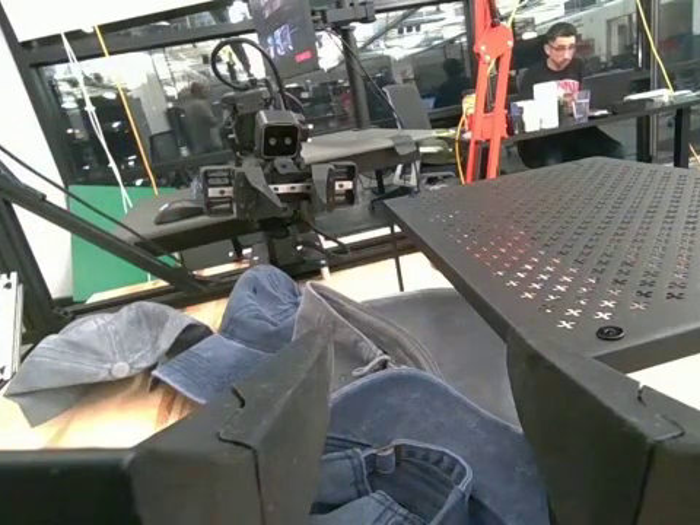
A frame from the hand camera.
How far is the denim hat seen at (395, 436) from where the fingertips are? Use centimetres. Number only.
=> 23.5
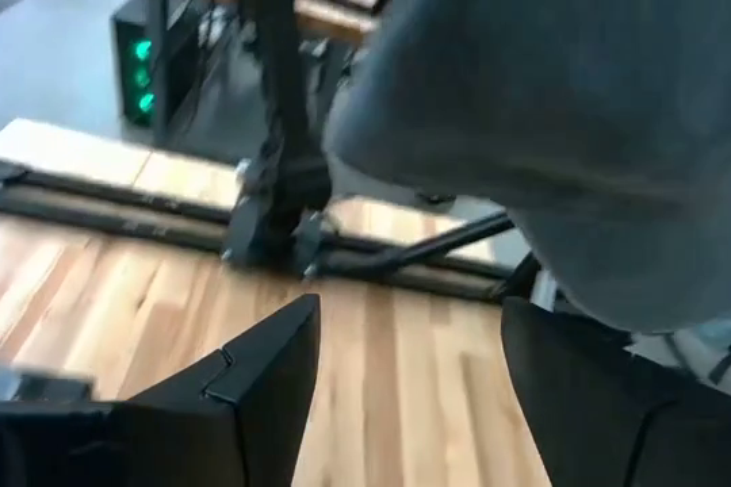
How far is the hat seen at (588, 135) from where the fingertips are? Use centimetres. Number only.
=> 5.7
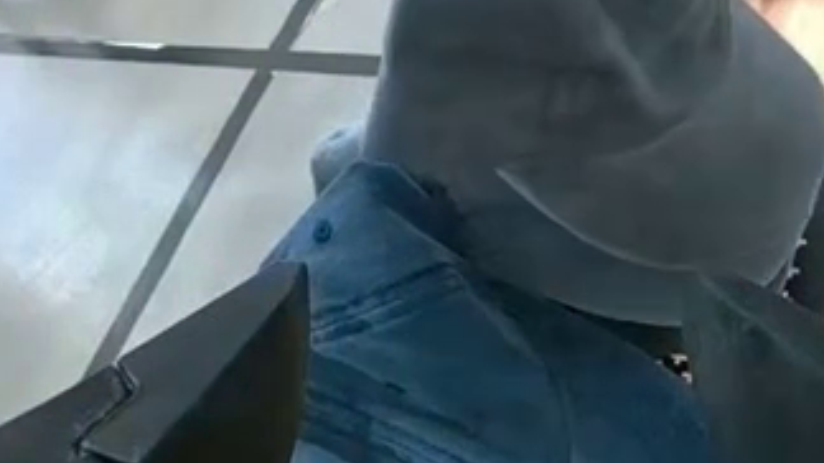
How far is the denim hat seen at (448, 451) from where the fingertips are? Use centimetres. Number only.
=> 20.8
